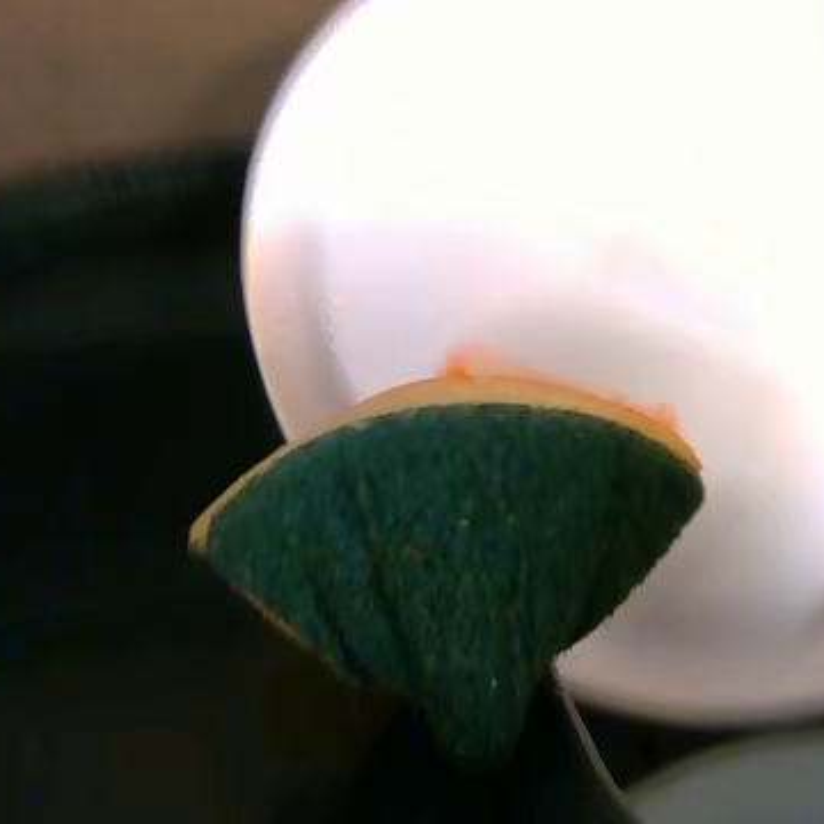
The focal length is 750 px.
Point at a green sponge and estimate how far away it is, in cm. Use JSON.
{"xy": [463, 539], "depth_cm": 7.5}
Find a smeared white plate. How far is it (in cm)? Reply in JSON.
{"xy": [669, 298], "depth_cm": 19.1}
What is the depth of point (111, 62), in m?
0.21
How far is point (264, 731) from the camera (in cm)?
13.4
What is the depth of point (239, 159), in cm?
17.5
